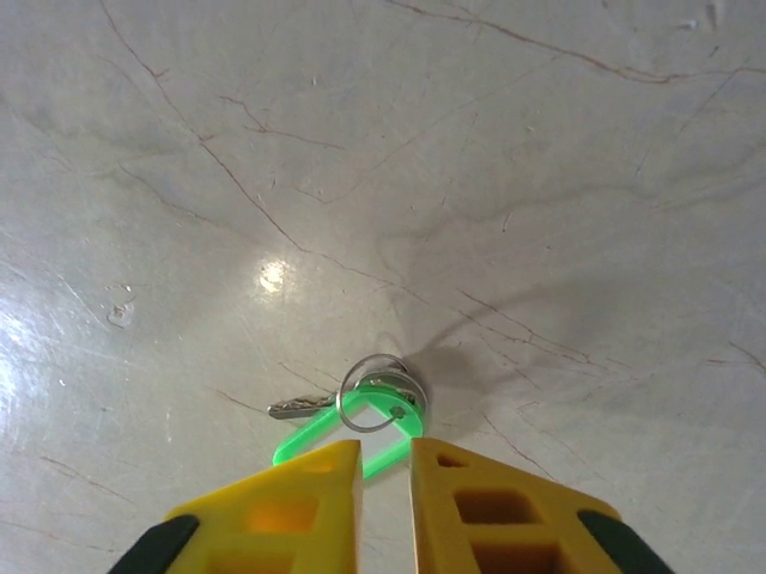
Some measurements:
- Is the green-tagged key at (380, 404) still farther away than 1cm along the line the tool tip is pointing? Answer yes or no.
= yes
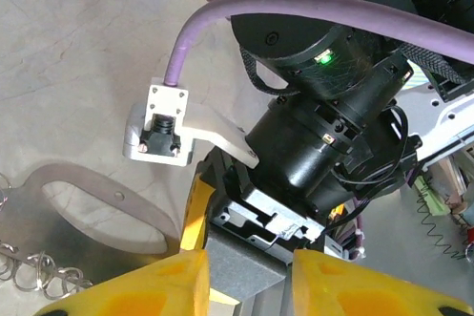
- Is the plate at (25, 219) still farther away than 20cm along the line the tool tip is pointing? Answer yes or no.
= no
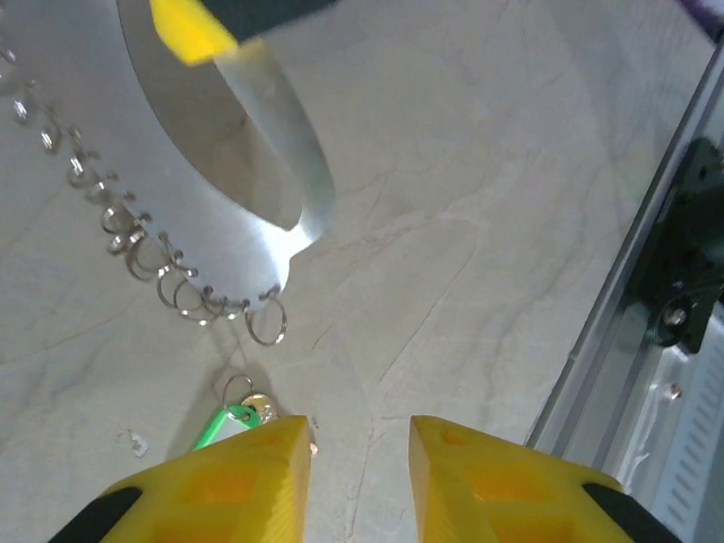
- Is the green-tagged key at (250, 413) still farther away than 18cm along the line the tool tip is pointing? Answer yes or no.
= no
